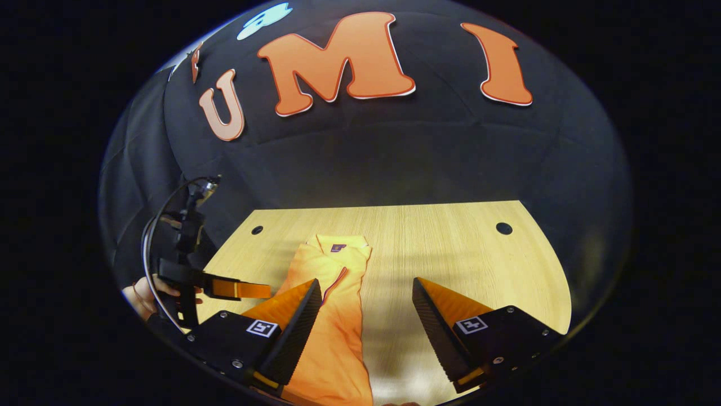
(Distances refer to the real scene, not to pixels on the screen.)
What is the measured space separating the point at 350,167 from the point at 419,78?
1.087ft

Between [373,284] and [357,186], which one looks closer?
[373,284]

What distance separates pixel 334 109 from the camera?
36.7 centimetres

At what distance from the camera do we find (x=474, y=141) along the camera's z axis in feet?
1.18

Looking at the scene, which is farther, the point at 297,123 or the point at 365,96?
the point at 297,123

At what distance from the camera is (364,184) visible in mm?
540

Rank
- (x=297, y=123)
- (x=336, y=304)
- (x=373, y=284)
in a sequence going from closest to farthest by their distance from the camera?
(x=336, y=304) < (x=373, y=284) < (x=297, y=123)

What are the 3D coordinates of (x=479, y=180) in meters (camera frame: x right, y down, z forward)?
(0.344, -0.091, 0.444)

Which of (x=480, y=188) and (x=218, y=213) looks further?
(x=218, y=213)

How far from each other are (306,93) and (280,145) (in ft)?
0.65

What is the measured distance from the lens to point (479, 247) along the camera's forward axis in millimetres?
365

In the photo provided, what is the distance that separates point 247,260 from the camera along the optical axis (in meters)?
0.46

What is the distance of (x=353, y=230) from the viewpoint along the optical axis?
0.52 meters

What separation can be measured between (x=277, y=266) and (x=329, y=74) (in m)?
0.56

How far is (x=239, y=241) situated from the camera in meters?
0.57

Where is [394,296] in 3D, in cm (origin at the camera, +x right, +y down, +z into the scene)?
(6.4, 19.6, 30.8)

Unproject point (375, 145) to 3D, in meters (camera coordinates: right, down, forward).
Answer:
(0.036, -0.180, 0.430)

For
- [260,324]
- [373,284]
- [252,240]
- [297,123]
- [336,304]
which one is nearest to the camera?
[260,324]

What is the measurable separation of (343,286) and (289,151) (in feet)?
1.44

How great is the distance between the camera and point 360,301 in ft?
1.02

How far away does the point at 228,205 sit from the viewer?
0.63 metres

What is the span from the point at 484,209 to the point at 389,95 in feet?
1.50

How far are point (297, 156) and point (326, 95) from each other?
22.8 centimetres
